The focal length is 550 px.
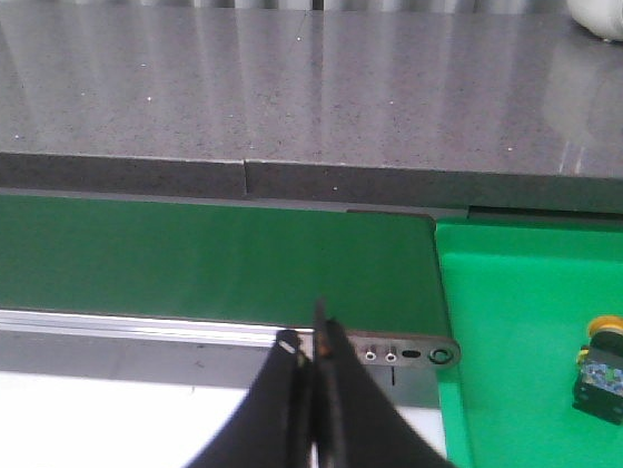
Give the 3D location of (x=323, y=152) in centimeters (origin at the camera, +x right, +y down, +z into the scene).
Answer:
(1.2, -8.3, 55.1)

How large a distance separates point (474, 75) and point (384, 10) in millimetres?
382

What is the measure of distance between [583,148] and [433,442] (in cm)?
34.0

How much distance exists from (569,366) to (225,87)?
1.649ft

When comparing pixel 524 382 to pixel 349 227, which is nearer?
pixel 524 382

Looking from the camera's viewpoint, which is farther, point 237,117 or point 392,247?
point 237,117

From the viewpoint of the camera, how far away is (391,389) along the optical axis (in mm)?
429

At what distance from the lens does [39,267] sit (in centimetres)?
43.4

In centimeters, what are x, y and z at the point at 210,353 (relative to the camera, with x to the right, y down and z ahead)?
(-8.4, 9.9, 45.7)

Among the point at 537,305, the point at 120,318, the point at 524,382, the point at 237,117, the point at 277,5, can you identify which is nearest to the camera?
the point at 120,318

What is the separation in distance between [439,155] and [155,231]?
283 millimetres

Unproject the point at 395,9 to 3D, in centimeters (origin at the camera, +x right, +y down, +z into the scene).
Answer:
(16.2, -43.2, 105.2)

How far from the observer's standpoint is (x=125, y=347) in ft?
1.516

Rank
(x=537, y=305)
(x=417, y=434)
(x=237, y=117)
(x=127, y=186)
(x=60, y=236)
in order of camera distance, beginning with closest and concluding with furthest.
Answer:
(x=417, y=434) < (x=60, y=236) < (x=537, y=305) < (x=127, y=186) < (x=237, y=117)

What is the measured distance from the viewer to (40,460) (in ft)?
1.239

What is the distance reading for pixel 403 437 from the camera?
0.074 metres

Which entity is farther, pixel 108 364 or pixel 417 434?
pixel 108 364

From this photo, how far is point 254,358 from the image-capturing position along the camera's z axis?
453 millimetres

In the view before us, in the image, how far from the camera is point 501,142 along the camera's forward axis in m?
0.572

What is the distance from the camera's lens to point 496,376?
1.443ft

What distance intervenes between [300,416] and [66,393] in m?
0.400

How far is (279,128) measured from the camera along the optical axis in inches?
23.60
